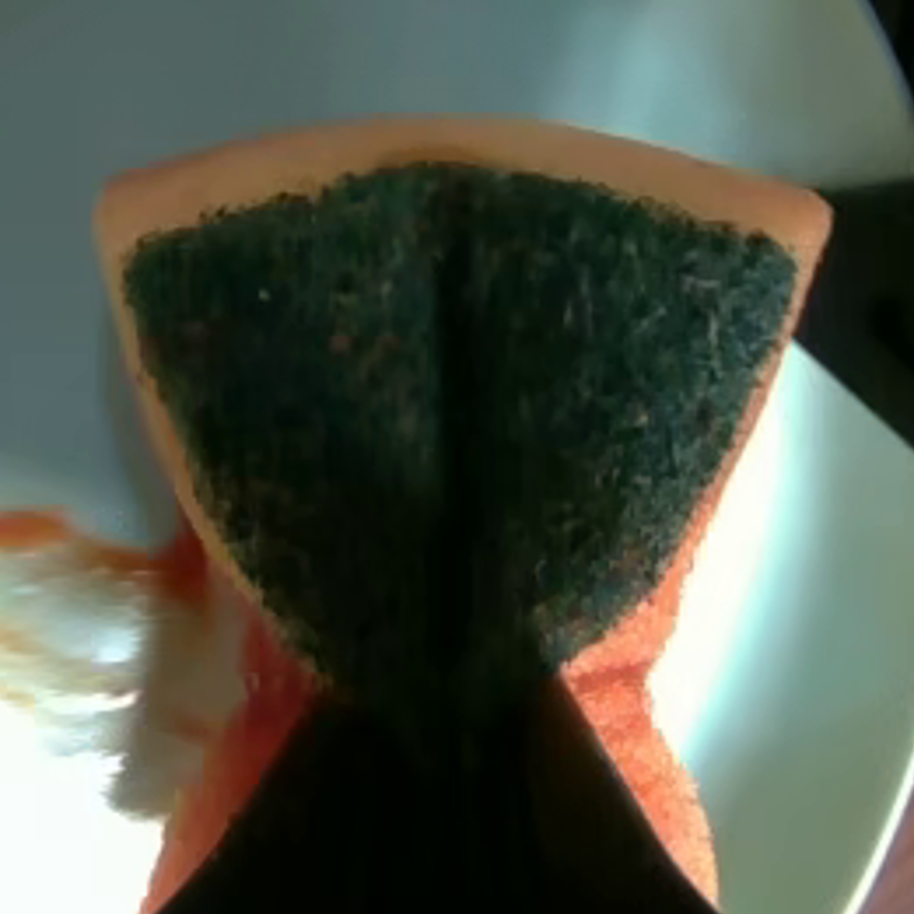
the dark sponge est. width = 4.3 cm
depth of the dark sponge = 7.6 cm
